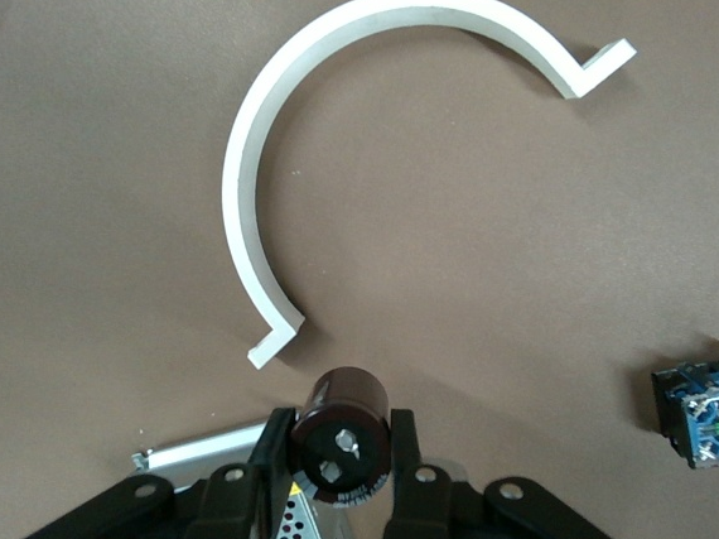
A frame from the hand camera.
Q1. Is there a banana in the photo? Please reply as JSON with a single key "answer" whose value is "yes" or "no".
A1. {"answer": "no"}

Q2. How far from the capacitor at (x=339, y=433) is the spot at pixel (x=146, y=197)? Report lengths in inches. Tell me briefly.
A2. Roughly 5.9 in.

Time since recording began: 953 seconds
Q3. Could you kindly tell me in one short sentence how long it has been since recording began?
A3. It has been 953 seconds since recording began.

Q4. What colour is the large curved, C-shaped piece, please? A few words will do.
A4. White or off-white

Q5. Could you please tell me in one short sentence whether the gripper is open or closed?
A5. The gripper is partly open, with its fingers on either side of a dark cylinder.

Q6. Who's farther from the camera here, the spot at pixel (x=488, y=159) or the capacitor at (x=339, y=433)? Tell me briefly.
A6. Farther: the spot at pixel (x=488, y=159)

